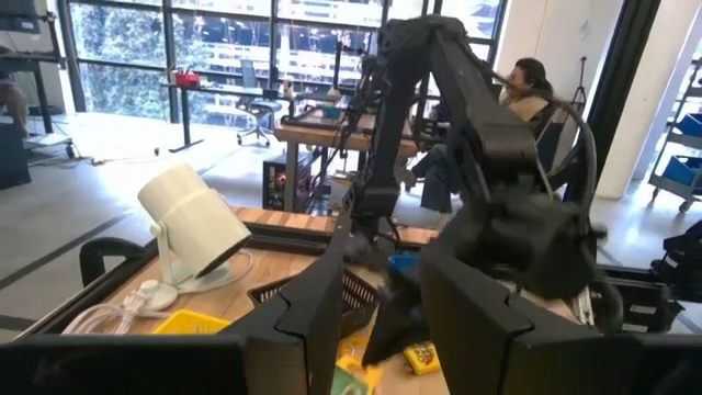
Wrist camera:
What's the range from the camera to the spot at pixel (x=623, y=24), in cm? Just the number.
52.5

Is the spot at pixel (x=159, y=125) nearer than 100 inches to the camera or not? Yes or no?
no

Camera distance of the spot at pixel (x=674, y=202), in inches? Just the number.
153.5

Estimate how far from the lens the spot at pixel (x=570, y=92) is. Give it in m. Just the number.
3.578

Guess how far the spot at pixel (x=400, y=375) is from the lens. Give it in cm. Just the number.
43.1

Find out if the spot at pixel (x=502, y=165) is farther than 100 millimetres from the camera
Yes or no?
yes

